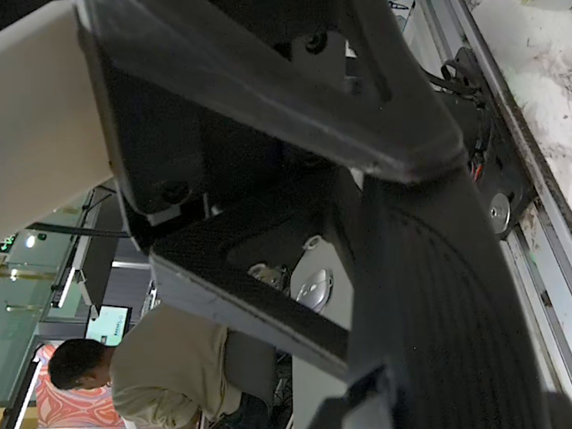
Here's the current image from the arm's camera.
Operator: please estimate depth for the point at (294,348)
Robot: 14.2 cm
Operator: Guess how far the point at (281,79) is from the lens.
Robot: 9.4 cm
Operator: Please determine how far apart the point at (206,19) and the point at (281,79) are.
Robot: 1.9 cm
Operator: Estimate the true distance between the point at (405,55) and the point at (440,137).
Robot: 2.4 cm
Operator: What's the camera depth reading for the point at (405,55)?
Robot: 10.0 cm
Operator: Depth estimate for the point at (550,15), please.
Robot: 35.6 cm
Operator: Could you check which is nearer to the camera, the point at (206,19) or the point at (231,301)?
Robot: the point at (206,19)
